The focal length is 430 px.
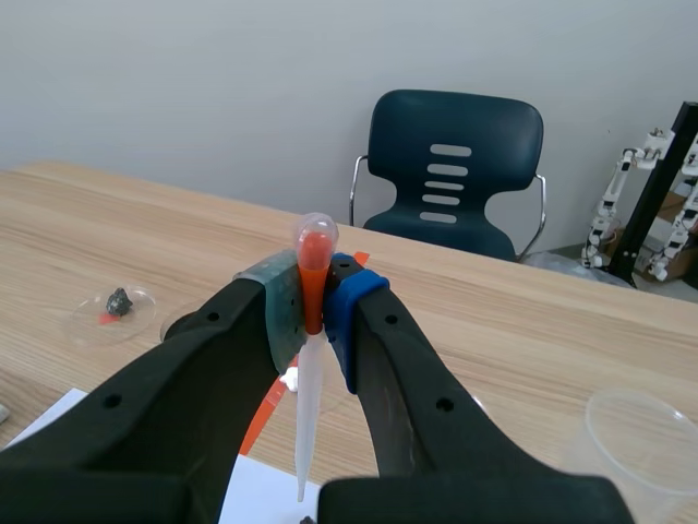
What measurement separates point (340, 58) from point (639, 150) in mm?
1153

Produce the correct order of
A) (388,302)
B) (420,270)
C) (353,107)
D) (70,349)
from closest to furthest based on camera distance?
1. (388,302)
2. (70,349)
3. (420,270)
4. (353,107)

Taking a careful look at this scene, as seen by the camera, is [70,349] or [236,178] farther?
[236,178]

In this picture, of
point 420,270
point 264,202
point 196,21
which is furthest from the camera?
point 264,202

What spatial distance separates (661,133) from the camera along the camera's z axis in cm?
149.7

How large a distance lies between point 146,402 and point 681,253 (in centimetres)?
223.6

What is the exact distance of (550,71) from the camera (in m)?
1.286

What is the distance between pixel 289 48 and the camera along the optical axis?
40.52 inches

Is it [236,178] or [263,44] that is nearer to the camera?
[263,44]

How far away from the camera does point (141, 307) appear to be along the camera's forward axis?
1.601 feet

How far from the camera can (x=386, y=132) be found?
1128 millimetres

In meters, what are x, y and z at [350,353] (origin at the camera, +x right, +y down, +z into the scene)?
(-0.001, 0.022, 0.100)

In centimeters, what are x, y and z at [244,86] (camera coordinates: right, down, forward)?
(-27.5, -42.9, 105.2)

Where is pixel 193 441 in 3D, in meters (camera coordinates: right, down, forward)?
(-0.027, 0.030, 0.071)

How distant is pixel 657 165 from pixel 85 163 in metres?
1.833

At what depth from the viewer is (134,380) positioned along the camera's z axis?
6.4 centimetres

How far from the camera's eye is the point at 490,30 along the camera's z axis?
3.768ft

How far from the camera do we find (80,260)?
55.4 cm

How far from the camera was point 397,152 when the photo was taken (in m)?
1.152

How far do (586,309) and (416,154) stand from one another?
28.79 inches

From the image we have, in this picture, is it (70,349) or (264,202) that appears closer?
(70,349)

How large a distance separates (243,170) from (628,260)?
5.153 ft

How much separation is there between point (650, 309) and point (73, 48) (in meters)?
1.147
